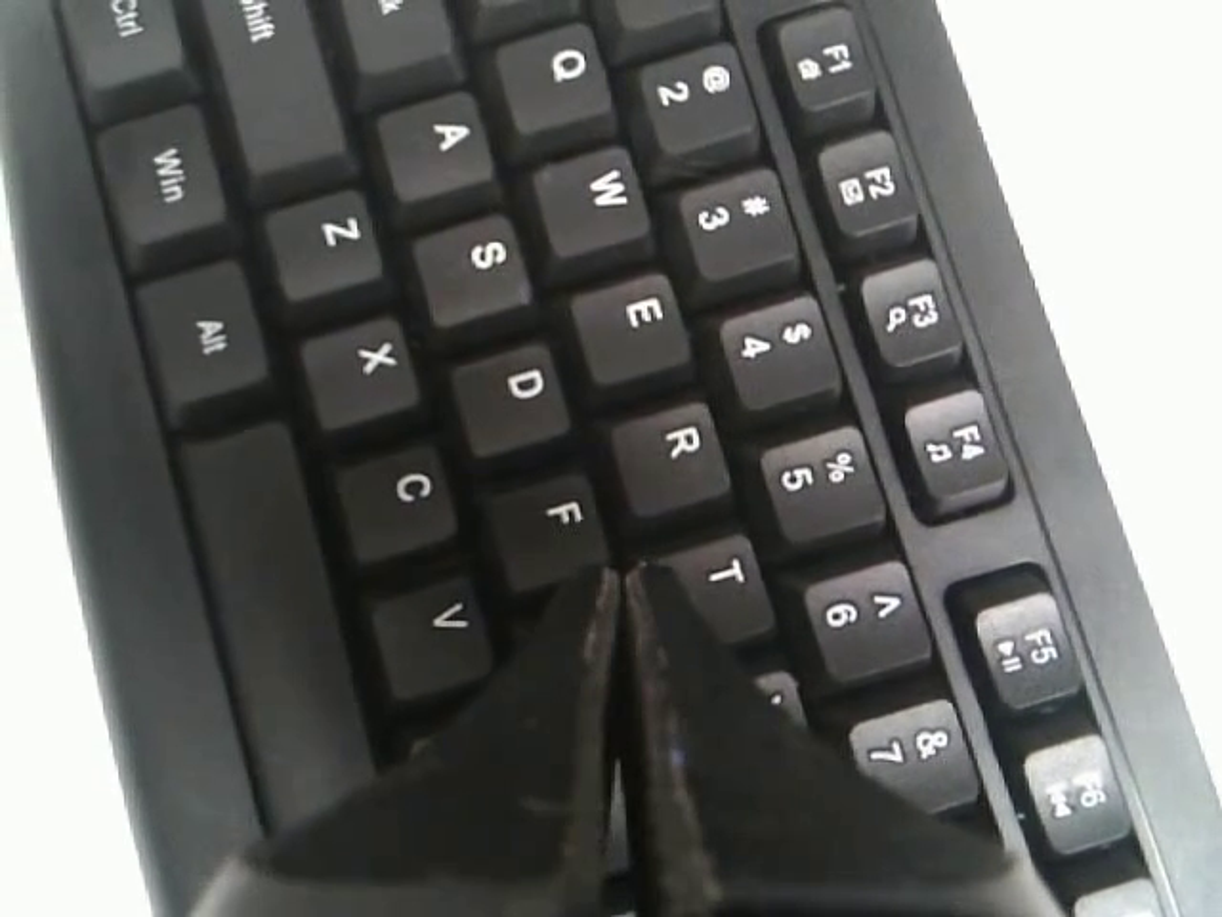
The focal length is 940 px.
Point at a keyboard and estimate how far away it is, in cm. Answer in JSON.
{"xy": [440, 306], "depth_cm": 13.2}
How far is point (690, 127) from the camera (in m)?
0.134
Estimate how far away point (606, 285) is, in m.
0.132
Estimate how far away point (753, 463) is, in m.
0.130
